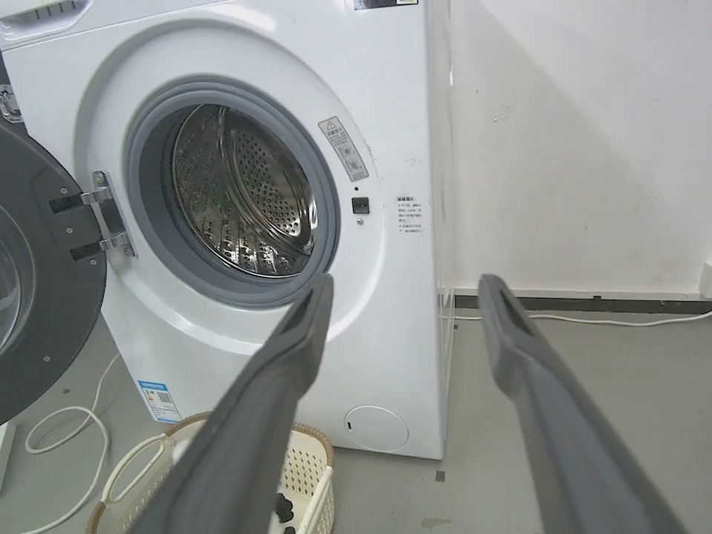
**Which is more close to camera, the spot at pixel 611,302 or the spot at pixel 612,140? Answer in a sentence.**
Measured from the camera, the closer of the spot at pixel 611,302 and the spot at pixel 612,140 is the spot at pixel 612,140.

**From where this photo was taken, how far away is the spot at pixel 0,506? Answer in a sentence.**
From the lens, the spot at pixel 0,506 is about 70.8 centimetres away.

**From where this photo was taken, how far away is the spot at pixel 10,348? Answer in a sentence.**
From where the picture was taken, the spot at pixel 10,348 is about 53.1 centimetres away.

**Is the spot at pixel 323,250 at less than 70 centimetres from the camera?**
yep

**Please compare the spot at pixel 687,256 and the spot at pixel 275,430 and say which is nearer to the camera. Answer in a sentence.**
Of the spot at pixel 687,256 and the spot at pixel 275,430, the camera is closer to the spot at pixel 275,430.

**How far does the spot at pixel 612,140 sit from the spot at pixel 323,250? Answer in a sentence.**
The distance of the spot at pixel 323,250 from the spot at pixel 612,140 is about 74.9 centimetres.

